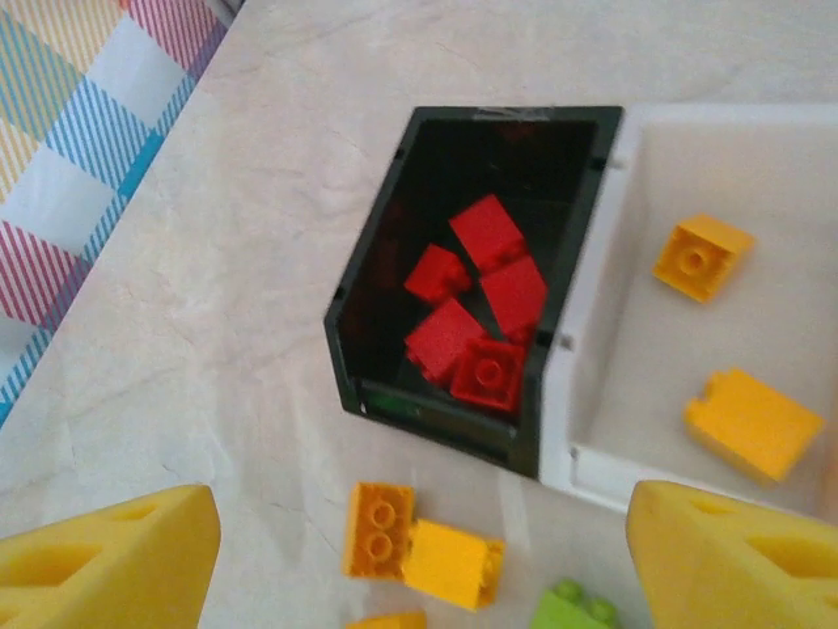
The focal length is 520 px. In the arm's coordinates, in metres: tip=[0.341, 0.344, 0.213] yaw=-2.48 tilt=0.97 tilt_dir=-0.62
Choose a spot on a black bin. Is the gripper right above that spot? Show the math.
Black bin: at (393, 406)
Where the gripper would land: (576, 545)
Error right in the image ≈ -0.082 m
Error up in the image ≈ 0.072 m
Image right, in the arm's axes = (cos(yaw), sin(yaw)) = (cos(-2.48), sin(-2.48)) = (-0.789, -0.614)
Image up, in the arm's axes = (-sin(yaw), cos(yaw)) = (0.614, -0.789)
Move = error right * image right + error up * image up = -0.082 * (-0.789, -0.614) + 0.072 * (0.614, -0.789) = (0.109, -0.006) m
Goal = tip + move = (0.341, 0.344) + (0.109, -0.006) = (0.450, 0.338) m
Distance to move = sqrt(0.109^2 + (-0.006)^2) = 0.109 m
Lined up (within 0.02 m)? 0.109 >= 0.02, so no
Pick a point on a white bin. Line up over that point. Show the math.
White bin: at (589, 475)
Where the gripper would land: (576, 545)
Error right in the image ≈ 0.016 m
Error up in the image ≈ 0.027 m
Image right, in the arm's axes = (cos(yaw), sin(yaw)) = (cos(-2.48), sin(-2.48)) = (-0.789, -0.614)
Image up, in the arm's axes = (-sin(yaw), cos(yaw)) = (0.614, -0.789)
Move = error right * image right + error up * image up = 0.016 * (-0.789, -0.614) + 0.027 * (0.614, -0.789) = (0.004, -0.031) m
Goal = tip + move = (0.341, 0.344) + (0.004, -0.031) = (0.345, 0.313) m
Distance to move = sqrt(0.004^2 + (-0.031)^2) = 0.031 m
Lined up to begin with (within 0.02 m)? 0.031 >= 0.02, so no
